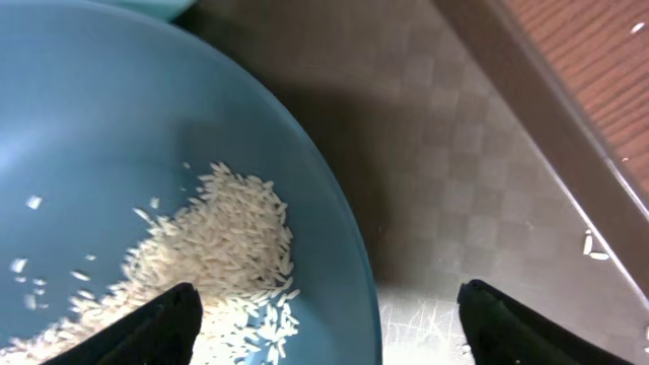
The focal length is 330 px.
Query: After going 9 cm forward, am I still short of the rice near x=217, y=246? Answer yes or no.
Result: no
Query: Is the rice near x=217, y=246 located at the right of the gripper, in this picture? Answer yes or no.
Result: no
